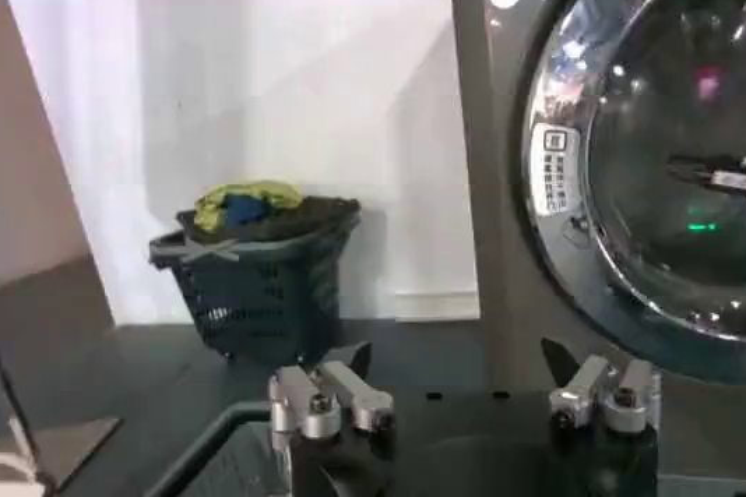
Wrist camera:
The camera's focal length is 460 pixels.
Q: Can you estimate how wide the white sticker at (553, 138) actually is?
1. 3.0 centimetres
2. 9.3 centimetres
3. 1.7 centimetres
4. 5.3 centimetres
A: 4.
